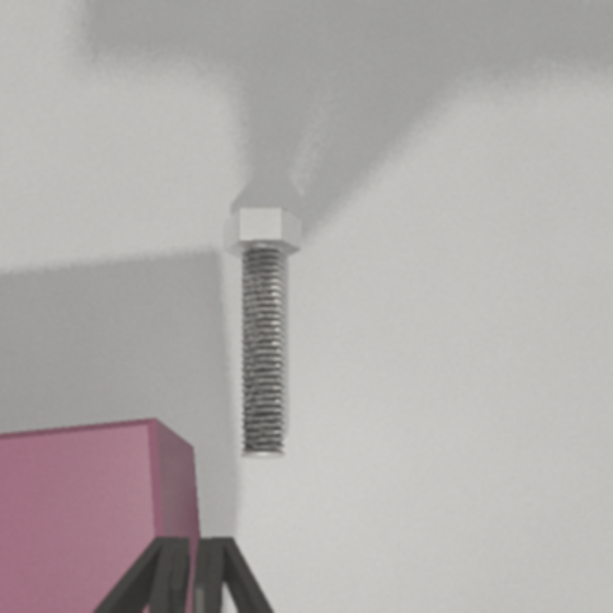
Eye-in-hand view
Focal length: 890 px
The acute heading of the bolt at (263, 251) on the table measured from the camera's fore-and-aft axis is 1 deg.
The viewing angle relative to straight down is 14 deg.
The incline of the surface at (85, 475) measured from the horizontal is 0 deg.
